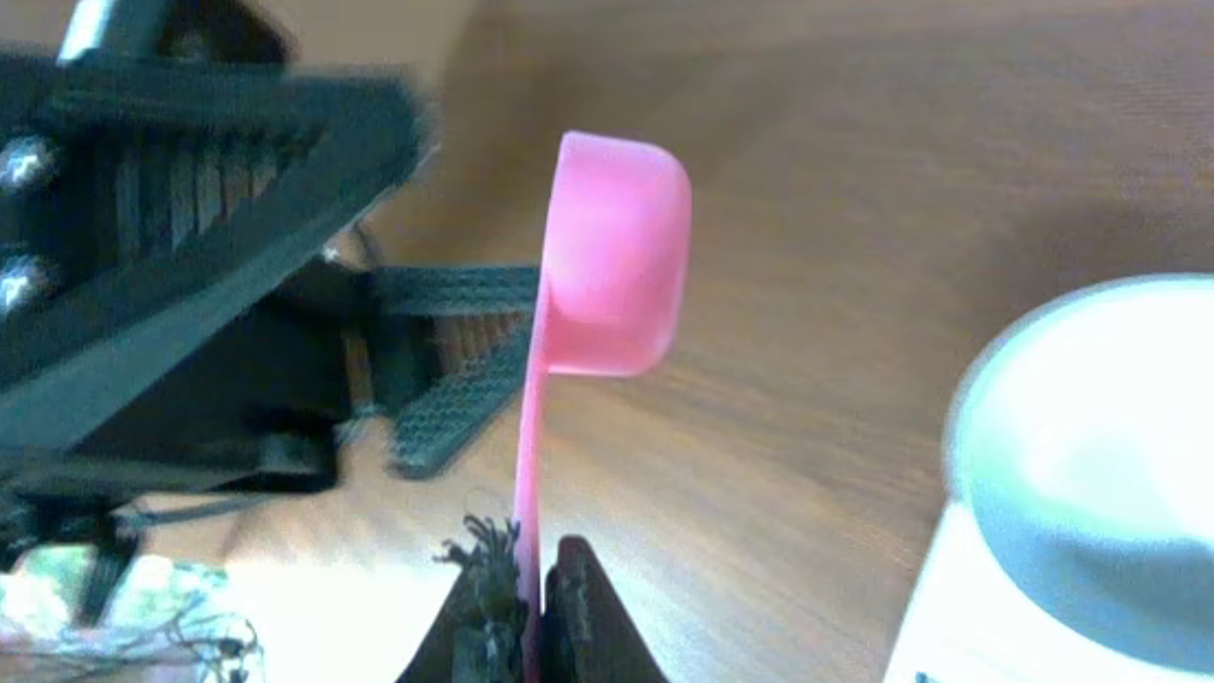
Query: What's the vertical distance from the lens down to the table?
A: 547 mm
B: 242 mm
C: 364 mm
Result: C
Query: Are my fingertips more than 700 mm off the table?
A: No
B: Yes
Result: A
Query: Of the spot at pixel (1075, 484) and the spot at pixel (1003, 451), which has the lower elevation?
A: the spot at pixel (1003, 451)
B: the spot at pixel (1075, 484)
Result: B
